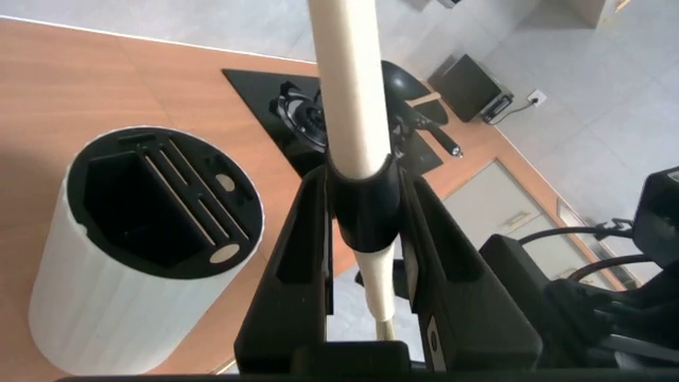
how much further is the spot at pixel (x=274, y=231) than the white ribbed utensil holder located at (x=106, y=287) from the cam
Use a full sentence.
The spot at pixel (x=274, y=231) is more remote from the camera than the white ribbed utensil holder located at (x=106, y=287) by 35.0cm.
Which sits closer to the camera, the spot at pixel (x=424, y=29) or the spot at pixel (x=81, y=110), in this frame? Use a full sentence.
Between the spot at pixel (x=424, y=29) and the spot at pixel (x=81, y=110), the one more in the foreground is the spot at pixel (x=81, y=110).
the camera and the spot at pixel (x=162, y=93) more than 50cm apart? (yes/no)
yes
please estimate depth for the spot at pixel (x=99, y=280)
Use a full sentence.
Along the camera's viewing axis, the spot at pixel (x=99, y=280) is 19.7cm out.
